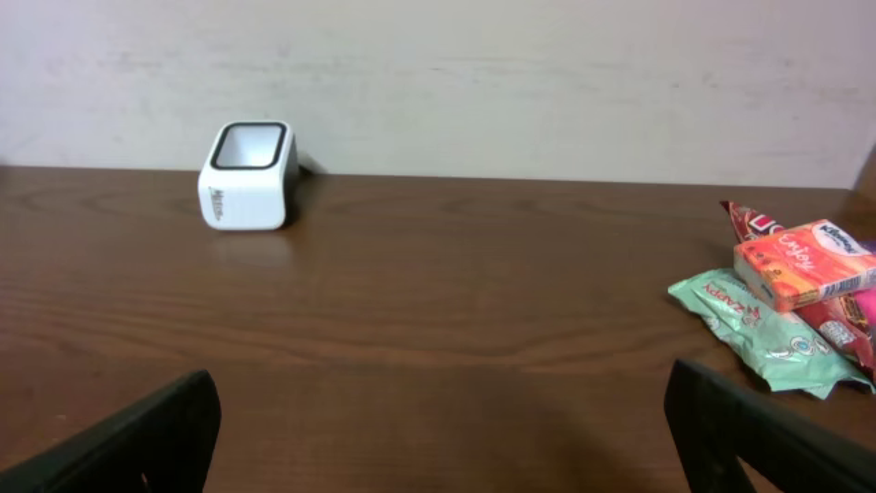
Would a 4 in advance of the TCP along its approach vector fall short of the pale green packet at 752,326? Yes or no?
yes

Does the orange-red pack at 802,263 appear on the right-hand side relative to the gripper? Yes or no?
yes

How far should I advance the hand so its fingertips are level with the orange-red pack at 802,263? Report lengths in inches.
around 8.5 in

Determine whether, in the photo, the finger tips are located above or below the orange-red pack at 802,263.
below

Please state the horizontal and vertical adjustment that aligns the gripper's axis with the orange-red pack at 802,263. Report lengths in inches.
right: 10.5 in; down: 2.9 in

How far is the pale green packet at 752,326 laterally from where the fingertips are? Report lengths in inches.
right: 9.2 in

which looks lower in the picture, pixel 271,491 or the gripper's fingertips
pixel 271,491

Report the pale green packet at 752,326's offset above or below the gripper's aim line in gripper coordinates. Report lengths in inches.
down: 4.7 in

